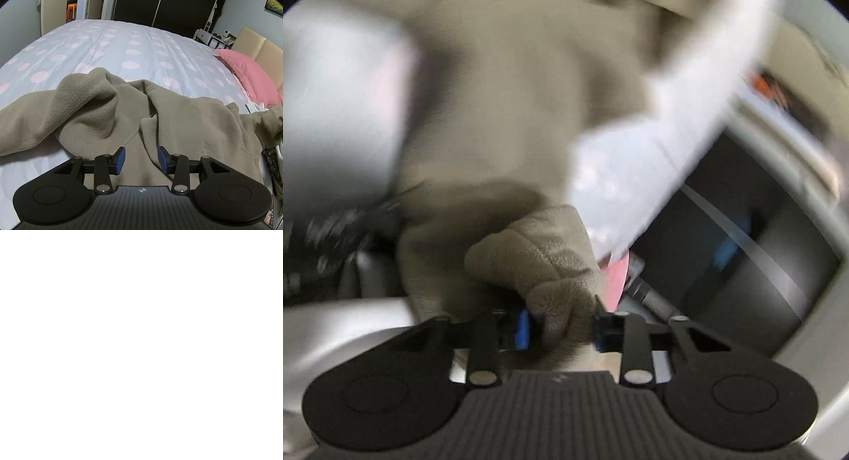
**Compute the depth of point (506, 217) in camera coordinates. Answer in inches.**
7.8 inches.

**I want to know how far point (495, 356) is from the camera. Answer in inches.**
2.6 inches.

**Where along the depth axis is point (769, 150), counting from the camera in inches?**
65.2 inches.

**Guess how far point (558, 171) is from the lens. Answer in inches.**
9.0 inches.

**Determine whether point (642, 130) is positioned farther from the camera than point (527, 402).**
Yep.

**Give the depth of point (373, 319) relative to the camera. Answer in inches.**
4.8 inches.

